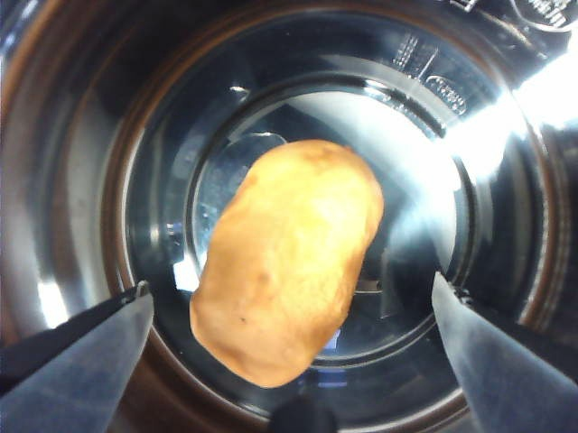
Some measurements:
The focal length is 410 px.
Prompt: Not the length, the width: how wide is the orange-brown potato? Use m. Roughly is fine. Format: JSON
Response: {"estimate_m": 0.05}

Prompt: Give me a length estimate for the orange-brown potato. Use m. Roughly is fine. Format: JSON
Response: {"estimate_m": 0.08}

